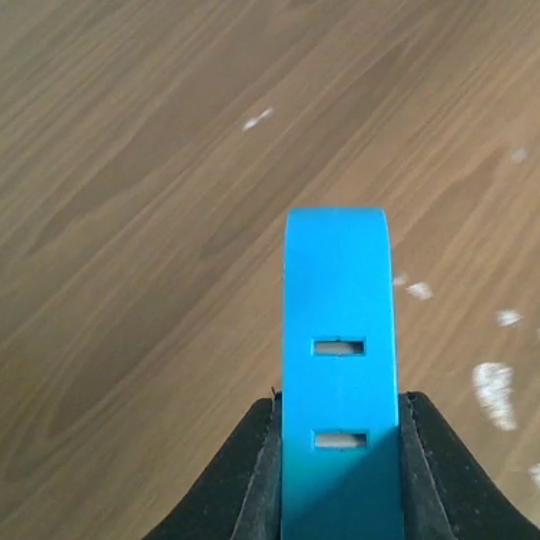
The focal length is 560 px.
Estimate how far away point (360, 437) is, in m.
0.078
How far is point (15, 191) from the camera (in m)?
0.288
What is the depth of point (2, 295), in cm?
26.5
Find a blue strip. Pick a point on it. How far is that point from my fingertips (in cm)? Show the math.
Where the fingertips would meet: at (344, 432), depth ≈ 9.5 cm
Blue strip: at (340, 493), depth ≈ 7.4 cm
Ahead = object depth - fingertip depth = 7.4 - 9.5 = -2.1 cm
Right of the fingertips ≈ -0.1 cm
Down from the fingertips ≈ 0.1 cm
Straight-line distance = sqrt(ahead^2 + right^2 + down^2) = sqrt((-2.1)^2 + (-0.1)^2 + 0.1^2) = 2.1 cm
